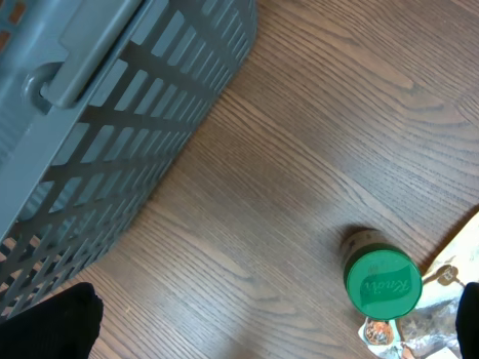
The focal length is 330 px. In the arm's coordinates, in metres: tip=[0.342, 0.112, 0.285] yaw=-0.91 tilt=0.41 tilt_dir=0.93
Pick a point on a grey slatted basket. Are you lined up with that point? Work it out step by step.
Grey slatted basket: pixel (80, 83)
Spot straight below the gripper: (291, 198)
Gap right in the image ≈ -0.080 m
Gap up in the image ≈ 0.073 m
Image right, in the arm's axes = (cos(yaw), sin(yaw)) = (cos(-0.91), sin(-0.91)) = (0.614, -0.790)
Image up, in the arm's axes = (-sin(yaw), cos(yaw)) = (0.790, 0.614)
Move = gap right * image right + gap up * image up = -0.080 * (0.614, -0.790) + 0.073 * (0.790, 0.614) = (0.009, 0.108) m
New position = tip + move = (0.342, 0.112) + (0.009, 0.108) = (0.351, 0.220) m
Length of the move = sqrt(0.009^2 + 0.108^2) = 0.108 m
Lined up (within 0.02 m)? 0.108 >= 0.02, so no
